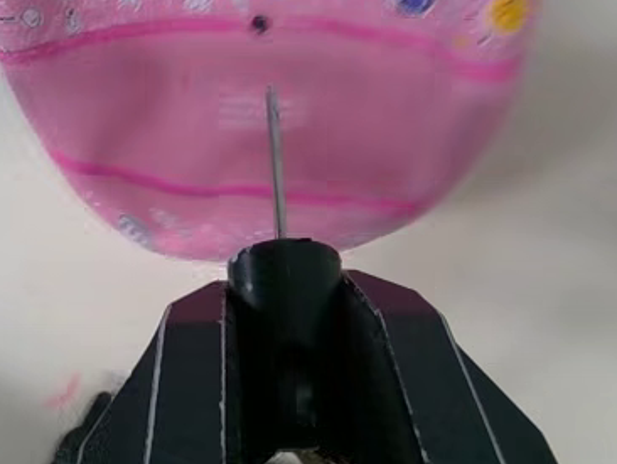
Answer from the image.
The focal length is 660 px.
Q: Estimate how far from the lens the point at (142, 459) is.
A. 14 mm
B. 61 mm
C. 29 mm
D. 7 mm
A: B
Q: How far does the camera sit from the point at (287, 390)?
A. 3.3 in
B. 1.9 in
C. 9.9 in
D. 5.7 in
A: A
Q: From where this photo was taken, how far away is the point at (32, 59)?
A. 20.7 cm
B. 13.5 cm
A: A
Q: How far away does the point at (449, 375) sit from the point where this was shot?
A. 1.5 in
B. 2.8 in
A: B
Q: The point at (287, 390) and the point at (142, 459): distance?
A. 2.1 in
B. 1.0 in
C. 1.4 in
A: B
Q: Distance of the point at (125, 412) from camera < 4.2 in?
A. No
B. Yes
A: B
